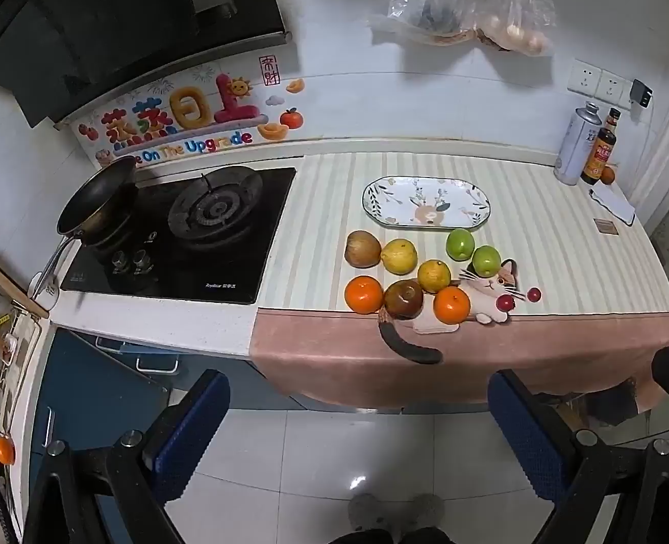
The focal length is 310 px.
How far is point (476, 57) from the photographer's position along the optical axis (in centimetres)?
53.7

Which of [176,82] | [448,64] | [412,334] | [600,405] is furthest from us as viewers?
[600,405]

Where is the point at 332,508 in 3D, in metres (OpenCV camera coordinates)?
(-0.026, 0.895, 0.942)

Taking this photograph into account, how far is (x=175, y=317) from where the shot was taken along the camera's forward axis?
1.914ft

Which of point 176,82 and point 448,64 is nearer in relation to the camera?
point 448,64

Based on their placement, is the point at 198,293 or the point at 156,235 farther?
the point at 156,235

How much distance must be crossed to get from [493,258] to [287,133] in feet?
2.028

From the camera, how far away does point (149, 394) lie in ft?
3.553

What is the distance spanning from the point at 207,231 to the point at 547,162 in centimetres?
92.7

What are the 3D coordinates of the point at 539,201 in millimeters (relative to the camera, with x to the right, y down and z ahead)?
(506, -180, 644)

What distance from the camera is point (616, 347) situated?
1.346 ft

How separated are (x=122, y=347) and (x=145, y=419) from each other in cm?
66.9

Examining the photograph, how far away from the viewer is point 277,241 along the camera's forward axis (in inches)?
26.02

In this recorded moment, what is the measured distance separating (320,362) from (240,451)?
93.0 centimetres

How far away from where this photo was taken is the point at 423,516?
0.839 meters

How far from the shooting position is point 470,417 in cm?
107.5

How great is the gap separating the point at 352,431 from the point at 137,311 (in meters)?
0.904

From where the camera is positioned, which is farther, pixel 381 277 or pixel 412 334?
pixel 381 277

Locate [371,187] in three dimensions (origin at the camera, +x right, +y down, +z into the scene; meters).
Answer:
(0.083, -0.193, 0.687)

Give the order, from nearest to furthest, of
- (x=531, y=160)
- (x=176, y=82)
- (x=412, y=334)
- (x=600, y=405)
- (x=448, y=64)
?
1. (x=412, y=334)
2. (x=448, y=64)
3. (x=176, y=82)
4. (x=531, y=160)
5. (x=600, y=405)

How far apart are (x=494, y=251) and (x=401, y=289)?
203 mm

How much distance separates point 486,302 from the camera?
0.515m

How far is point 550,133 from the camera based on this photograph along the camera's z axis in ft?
2.123
